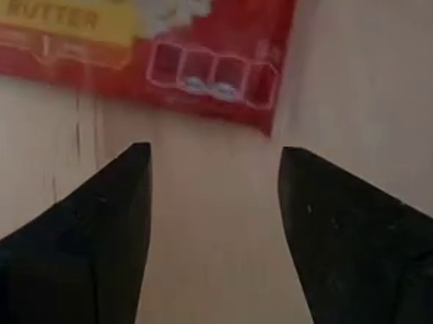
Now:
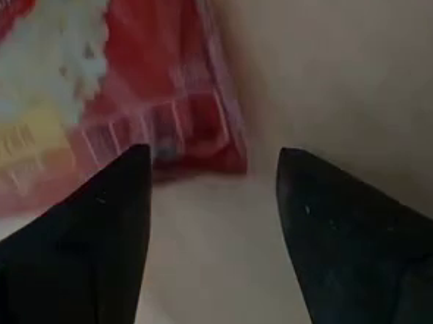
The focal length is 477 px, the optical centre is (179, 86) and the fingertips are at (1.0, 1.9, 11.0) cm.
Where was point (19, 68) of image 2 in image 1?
out of view
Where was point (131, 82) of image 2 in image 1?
[221, 33]
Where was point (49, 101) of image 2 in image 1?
[133, 8]
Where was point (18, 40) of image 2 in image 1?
out of view
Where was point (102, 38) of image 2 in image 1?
out of view
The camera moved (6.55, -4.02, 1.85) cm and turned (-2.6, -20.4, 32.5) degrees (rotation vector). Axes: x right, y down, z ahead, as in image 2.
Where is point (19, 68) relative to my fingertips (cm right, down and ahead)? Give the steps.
Same point in image 1: out of view, so can't triangulate
Estimated depth ≈ 14.4 cm
Right of the camera = (x − centre x) × depth / focal length = (19 − 179) × 14.4 / 477 = -4.8 cm
Down from the camera = (y − centre y) × depth / focal length = (68 − 86) × 14.4 / 477 = -0.5 cm
From the fingertips = (right, down, depth) − fingertips = (-4.8, -0.5, 14.4) − (1.0, 1.9, 11.0) = (-5.8, -2.4, 3.4) cm
Between the fingers? no
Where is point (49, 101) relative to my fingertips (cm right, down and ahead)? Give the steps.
Same point in image 1: (133, 8)
Lens distortion: small
Corrected for the turn = (133, 8) rotated by (2.6, 20.4, -32.5) degrees = (254, -25)
Parallax in x = 254 − 49 = 205 px
Pixels from centre = 254 − 179 = 75 px
Depth = (focal length × move right − pixels from centre × move ahead) / parallax = (477 × 6.55 − 75 × 1.85) / 205 = (3124.35 − 138.75) / 205 = 2985.6 / 205 = 14.6 cm
Right of the camera = (x − centre x) × depth / focal length = (49 − 179) × 14.6 / 477 = -4.0 cm
Down from the camera = (y − centre y) × depth / focal length = (101 − 86) × 14.6 / 477 = 0.5 cm
From the fingertips = (right, down, depth) − fingertips = (-4.0, 0.5, 14.6) − (1.0, 1.9, 11.0) = (-5.0, -1.4, 3.6) cm
Between the fingers? no
